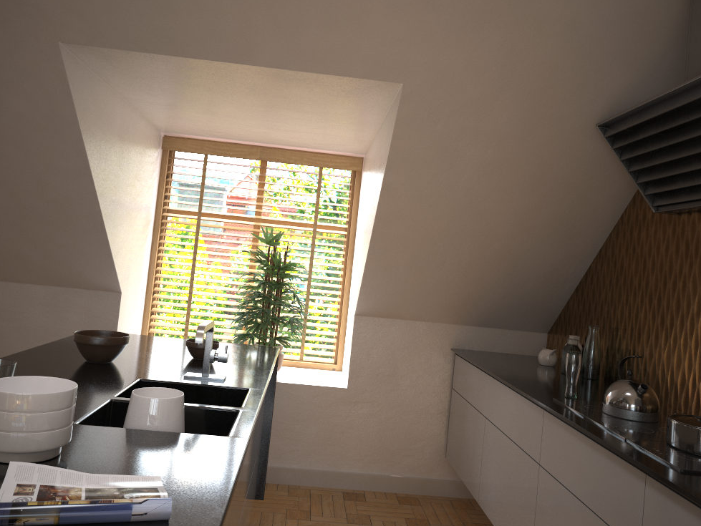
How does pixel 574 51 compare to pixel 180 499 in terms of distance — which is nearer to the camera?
pixel 180 499

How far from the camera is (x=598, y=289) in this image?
11.4 ft

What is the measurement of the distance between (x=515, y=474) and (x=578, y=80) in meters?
1.71

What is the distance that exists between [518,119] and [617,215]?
34.4 inches

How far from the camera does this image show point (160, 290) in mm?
4502

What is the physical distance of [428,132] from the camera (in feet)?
9.52

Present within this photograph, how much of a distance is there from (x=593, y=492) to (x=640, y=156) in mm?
1525

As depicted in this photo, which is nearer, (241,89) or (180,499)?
(180,499)

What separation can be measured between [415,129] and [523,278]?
1.29 meters

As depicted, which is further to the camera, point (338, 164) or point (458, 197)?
point (338, 164)

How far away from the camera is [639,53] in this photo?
2550 millimetres

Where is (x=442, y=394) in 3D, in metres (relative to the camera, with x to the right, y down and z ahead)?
(0.59, 0.84, 4.08)

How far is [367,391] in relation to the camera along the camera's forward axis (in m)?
4.05

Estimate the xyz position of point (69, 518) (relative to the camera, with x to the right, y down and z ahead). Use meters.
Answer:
(-0.46, 0.42, 1.05)

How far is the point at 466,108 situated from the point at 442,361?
184 cm

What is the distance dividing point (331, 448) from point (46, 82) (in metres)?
2.63

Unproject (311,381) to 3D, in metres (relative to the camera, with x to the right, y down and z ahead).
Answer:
(-0.26, 0.76, 4.16)

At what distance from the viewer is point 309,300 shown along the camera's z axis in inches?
185

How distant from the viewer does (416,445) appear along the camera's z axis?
4.07 meters

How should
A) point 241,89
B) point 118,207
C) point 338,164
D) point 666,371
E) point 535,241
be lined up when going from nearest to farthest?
point 666,371 < point 241,89 < point 535,241 < point 118,207 < point 338,164

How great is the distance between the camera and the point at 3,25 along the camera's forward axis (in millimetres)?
2553

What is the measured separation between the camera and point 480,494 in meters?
3.26

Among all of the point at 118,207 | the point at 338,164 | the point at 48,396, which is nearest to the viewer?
the point at 48,396
